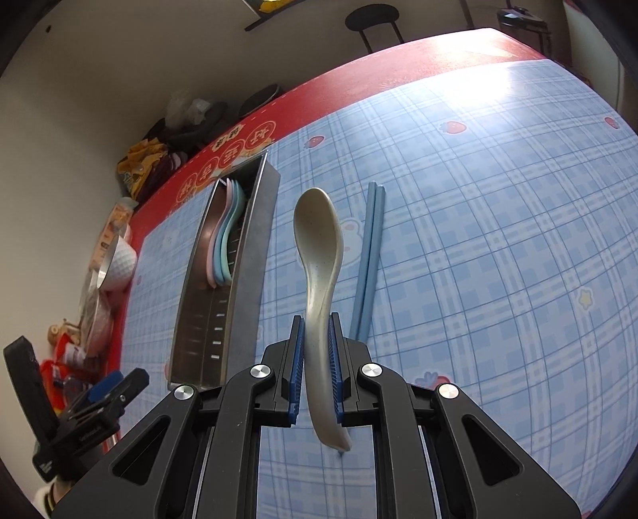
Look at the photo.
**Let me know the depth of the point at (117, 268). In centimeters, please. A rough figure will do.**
approximately 43 centimeters

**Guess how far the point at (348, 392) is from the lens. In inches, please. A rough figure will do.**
approximately 3 inches

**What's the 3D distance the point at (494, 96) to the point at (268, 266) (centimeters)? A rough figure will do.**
approximately 35 centimeters

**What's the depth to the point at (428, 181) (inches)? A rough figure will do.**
approximately 8 inches

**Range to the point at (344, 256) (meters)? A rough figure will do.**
approximately 0.21 meters

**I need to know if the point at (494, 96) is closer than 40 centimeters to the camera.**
yes

